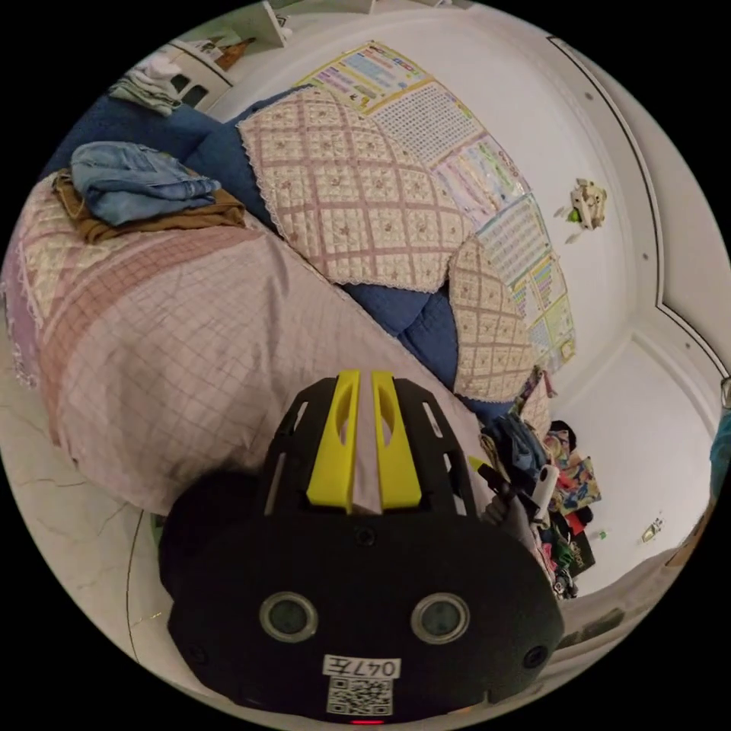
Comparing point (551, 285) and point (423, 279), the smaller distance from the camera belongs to point (423, 279).
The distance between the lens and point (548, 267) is 1.38 m.
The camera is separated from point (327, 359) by 0.41 m.
